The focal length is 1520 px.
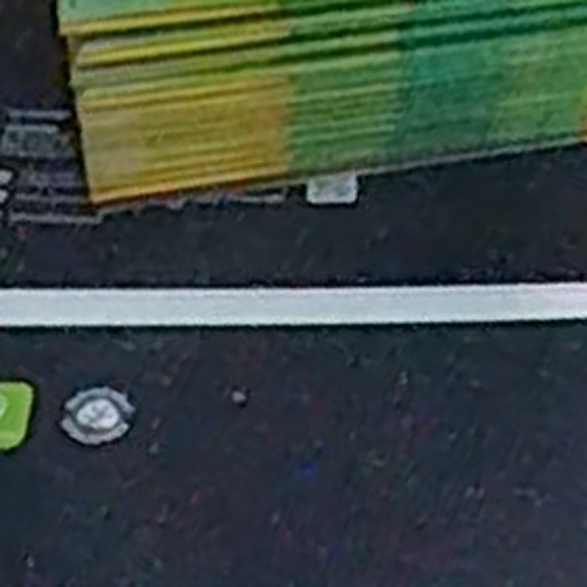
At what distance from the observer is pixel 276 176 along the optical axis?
1.672 feet

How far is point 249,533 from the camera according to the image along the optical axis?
43.4 cm

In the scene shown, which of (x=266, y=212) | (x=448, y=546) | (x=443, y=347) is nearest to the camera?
(x=448, y=546)

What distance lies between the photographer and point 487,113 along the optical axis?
51.6cm

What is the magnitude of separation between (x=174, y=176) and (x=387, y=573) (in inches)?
5.95

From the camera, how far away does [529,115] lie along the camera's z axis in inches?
20.58

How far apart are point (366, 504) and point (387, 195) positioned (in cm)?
12.6

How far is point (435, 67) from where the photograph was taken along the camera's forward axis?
49.3 centimetres

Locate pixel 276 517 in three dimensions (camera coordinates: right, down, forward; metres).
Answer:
(-0.005, 0.062, 0.436)

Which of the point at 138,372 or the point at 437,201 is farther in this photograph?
the point at 437,201

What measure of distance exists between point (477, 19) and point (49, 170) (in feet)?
0.529

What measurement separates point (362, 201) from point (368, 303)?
52mm

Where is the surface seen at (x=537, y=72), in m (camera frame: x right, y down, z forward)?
(0.082, -0.074, 0.509)

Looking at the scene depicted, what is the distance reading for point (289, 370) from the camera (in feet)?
1.521

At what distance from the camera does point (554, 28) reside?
1.628 feet

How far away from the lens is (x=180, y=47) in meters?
0.460

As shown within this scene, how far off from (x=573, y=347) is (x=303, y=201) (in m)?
0.107

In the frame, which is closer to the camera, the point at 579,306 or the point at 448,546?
the point at 448,546

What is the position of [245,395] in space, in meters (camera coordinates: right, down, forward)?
(-0.014, 0.030, 0.458)

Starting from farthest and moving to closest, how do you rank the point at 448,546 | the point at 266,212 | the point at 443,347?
the point at 266,212 → the point at 443,347 → the point at 448,546

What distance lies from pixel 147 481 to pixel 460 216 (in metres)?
0.156

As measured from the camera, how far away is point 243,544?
0.434 m
